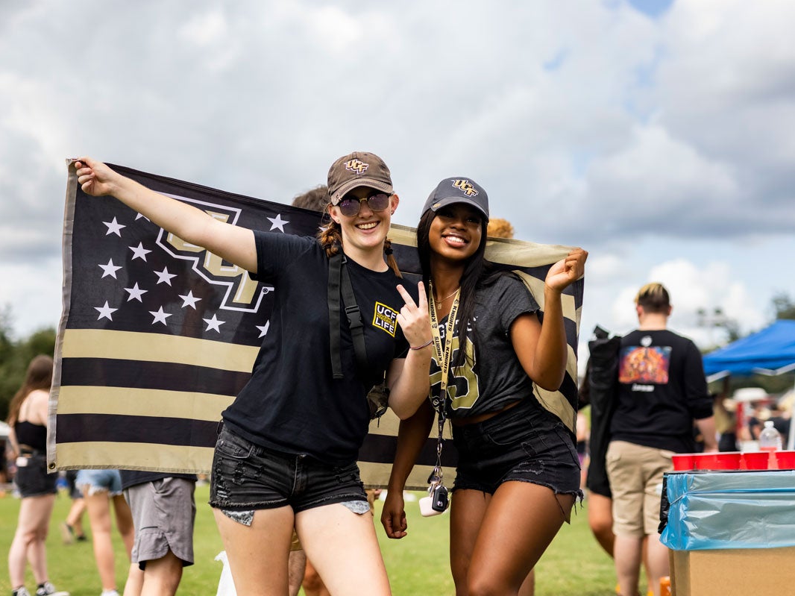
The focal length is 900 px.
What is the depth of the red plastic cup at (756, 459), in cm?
420.3
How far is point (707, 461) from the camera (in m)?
4.168
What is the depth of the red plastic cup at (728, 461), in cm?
418.4
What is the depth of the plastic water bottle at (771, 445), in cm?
627.1
